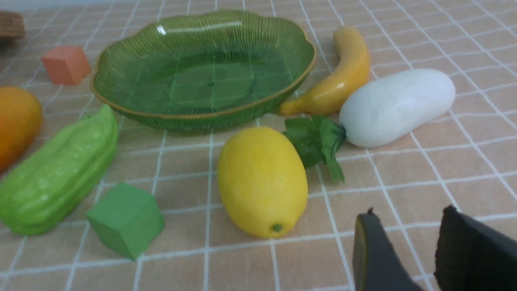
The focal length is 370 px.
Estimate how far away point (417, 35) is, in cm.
51.2
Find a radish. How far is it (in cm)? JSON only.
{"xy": [404, 99], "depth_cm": 31.7}
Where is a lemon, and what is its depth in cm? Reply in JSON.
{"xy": [261, 170], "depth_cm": 24.3}
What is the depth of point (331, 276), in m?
0.25
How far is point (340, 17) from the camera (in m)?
0.57
